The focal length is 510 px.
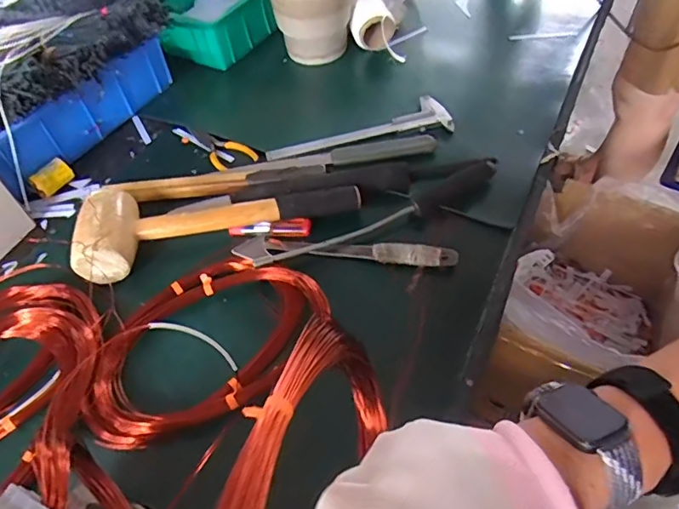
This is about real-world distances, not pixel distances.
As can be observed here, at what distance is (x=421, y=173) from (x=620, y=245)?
0.686 metres

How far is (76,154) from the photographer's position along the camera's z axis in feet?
2.154

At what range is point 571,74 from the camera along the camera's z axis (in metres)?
0.707

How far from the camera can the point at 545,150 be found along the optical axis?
610 millimetres

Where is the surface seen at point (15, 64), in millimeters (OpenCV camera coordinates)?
(-359, -211, 566)

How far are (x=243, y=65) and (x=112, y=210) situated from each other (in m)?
0.382

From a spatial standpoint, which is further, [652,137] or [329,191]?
[652,137]

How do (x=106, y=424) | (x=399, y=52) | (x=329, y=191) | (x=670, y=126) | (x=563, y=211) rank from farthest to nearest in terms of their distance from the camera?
(x=670, y=126) > (x=563, y=211) > (x=399, y=52) > (x=329, y=191) > (x=106, y=424)

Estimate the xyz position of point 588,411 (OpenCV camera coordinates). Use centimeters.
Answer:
(13.4, 8.4, 27.5)

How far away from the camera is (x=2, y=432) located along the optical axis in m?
0.428

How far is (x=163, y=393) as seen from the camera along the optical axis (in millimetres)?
434

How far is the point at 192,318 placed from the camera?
486 millimetres

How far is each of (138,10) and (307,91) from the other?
26.0 cm

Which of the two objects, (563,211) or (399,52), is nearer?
(399,52)

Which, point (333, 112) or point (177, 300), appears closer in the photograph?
point (177, 300)

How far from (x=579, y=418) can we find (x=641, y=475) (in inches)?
1.57

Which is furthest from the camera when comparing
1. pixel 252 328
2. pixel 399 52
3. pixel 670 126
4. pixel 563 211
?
pixel 670 126

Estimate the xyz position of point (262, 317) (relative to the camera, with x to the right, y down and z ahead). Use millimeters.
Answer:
(-74, 61, 489)

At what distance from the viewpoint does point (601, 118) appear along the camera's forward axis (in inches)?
91.45

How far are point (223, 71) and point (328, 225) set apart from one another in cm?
37.3

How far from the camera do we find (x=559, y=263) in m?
1.184

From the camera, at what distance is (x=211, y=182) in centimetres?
58.9

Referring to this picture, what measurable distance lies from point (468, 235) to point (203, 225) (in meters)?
0.280
